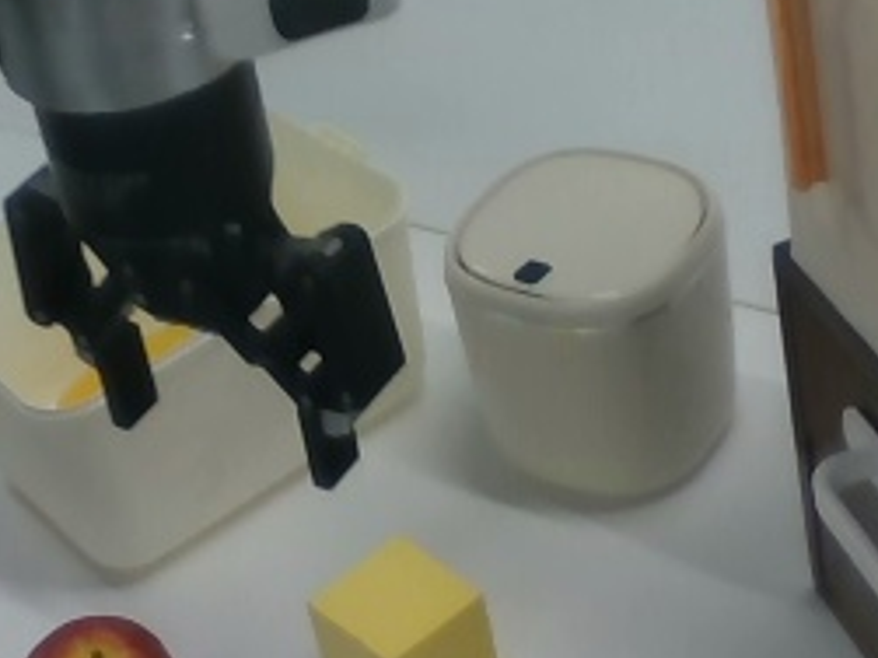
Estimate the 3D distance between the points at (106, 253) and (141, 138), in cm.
8.7
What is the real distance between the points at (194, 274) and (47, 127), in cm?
7.3
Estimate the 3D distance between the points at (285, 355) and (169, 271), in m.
0.050
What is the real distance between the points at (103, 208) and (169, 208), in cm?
2.2
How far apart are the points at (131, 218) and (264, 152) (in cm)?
5.1
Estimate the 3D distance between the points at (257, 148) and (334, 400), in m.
0.094
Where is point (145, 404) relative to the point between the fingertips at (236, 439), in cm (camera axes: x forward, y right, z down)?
2.4, -3.5, -1.0
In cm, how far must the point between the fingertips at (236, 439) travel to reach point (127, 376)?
4.8
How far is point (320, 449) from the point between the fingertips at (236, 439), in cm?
5.3
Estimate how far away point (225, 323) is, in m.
0.719
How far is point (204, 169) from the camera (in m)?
0.681
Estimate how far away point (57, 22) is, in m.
0.643
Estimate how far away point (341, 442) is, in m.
0.736
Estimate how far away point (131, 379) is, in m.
0.797
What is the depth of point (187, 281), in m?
0.714
